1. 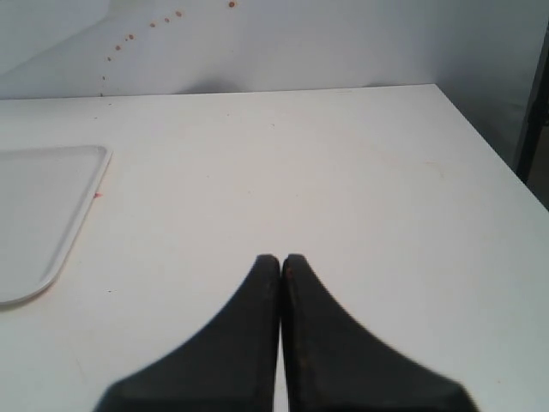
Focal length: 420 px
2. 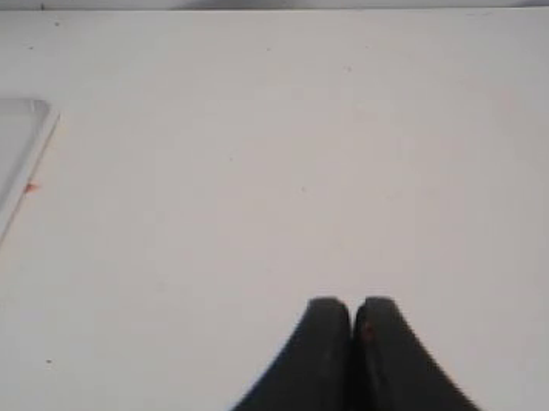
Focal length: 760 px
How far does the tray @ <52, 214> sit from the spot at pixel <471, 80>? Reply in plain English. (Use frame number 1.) The estimated distance from the tray @ <52, 214> to the spot at pixel <471, 80> is 68.8 centimeters.
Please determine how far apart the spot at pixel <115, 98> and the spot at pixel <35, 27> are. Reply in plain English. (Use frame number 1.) A straight line from the spot at pixel <115, 98> to the spot at pixel <35, 27> would be 15.8 centimeters long.
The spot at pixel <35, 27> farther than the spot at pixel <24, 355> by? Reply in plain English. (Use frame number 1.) How much farther the spot at pixel <35, 27> is than the spot at pixel <24, 355> from the camera: 36.4 centimeters.
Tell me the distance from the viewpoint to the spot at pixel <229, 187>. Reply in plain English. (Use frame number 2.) The distance from the camera to the spot at pixel <229, 187> is 50.6 centimeters.
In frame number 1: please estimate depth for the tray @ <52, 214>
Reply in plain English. The tray @ <52, 214> appears at a camera distance of 46.5 centimeters.
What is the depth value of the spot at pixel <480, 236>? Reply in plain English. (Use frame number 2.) The spot at pixel <480, 236> has a depth from the camera of 44.9 centimeters.
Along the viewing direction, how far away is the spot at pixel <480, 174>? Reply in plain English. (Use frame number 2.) The scene depth at the spot at pixel <480, 174> is 50.2 centimeters.
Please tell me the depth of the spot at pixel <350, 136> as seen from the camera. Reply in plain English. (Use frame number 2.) The spot at pixel <350, 136> sits 55.1 centimeters from the camera.
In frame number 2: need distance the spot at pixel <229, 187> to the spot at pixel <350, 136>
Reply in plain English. As the crow flies, the spot at pixel <229, 187> to the spot at pixel <350, 136> is 10.4 centimeters.
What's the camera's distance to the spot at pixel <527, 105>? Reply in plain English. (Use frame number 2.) The spot at pixel <527, 105> lies at roughly 57.5 centimeters from the camera.
